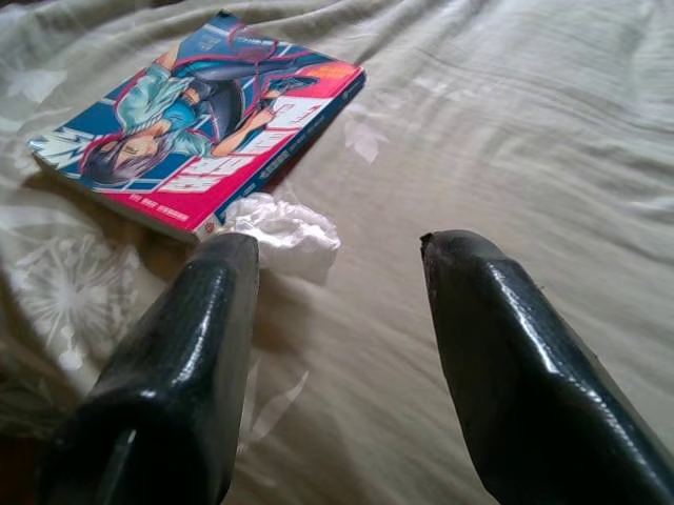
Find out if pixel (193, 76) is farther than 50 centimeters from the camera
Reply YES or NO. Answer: NO
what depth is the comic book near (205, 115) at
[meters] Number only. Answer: 0.307
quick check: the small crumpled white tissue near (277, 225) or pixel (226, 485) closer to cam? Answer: pixel (226, 485)
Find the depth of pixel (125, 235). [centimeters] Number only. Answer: 25.8
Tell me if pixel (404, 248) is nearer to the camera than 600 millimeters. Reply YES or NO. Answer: YES
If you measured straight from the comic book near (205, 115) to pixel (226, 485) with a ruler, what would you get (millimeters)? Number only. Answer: 287
